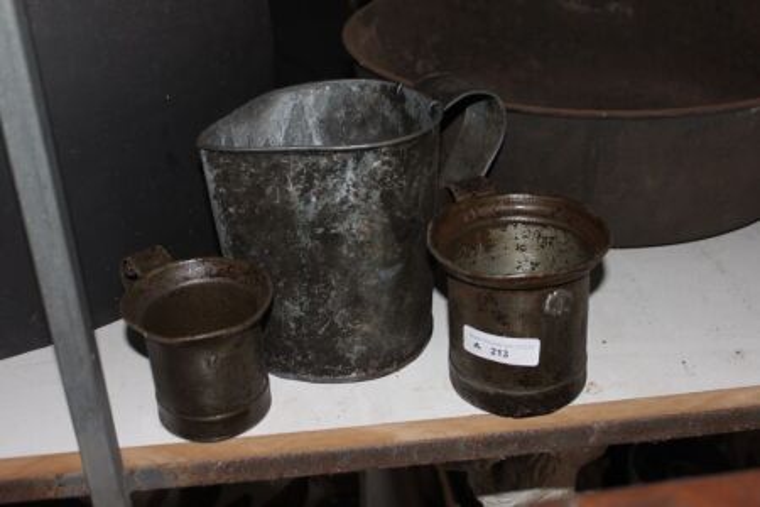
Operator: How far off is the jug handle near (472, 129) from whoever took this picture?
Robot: It's 879 millimeters away.
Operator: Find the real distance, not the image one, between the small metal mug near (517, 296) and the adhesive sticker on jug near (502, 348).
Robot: The distance is about 33 millimeters.
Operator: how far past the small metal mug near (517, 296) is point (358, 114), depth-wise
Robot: Estimated 114 millimeters.
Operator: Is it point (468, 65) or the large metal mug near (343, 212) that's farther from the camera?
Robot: That would be point (468, 65).
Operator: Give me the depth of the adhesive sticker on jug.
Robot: The camera is 773 millimeters from the adhesive sticker on jug.
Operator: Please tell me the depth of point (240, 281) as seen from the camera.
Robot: Roughly 792 millimeters from the viewpoint.
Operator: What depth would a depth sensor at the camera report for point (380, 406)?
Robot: Looks like 810 millimeters.
